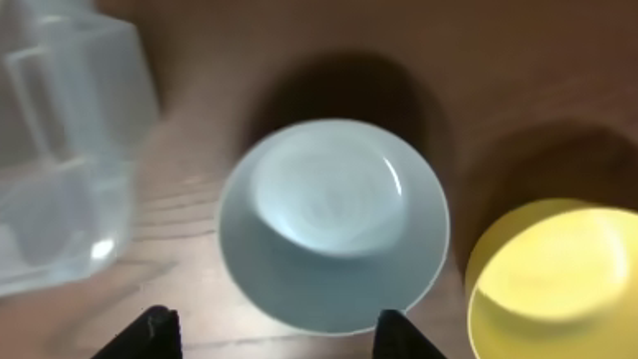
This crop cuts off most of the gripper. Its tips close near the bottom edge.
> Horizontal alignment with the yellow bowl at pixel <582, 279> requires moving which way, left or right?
right
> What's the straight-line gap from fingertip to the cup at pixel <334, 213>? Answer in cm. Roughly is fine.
23 cm
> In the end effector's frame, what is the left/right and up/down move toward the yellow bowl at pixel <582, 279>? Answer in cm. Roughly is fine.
right by 19 cm / down by 13 cm
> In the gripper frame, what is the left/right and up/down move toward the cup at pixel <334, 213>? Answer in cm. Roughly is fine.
right by 4 cm / down by 9 cm
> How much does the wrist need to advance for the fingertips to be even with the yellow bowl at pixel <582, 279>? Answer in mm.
188 mm
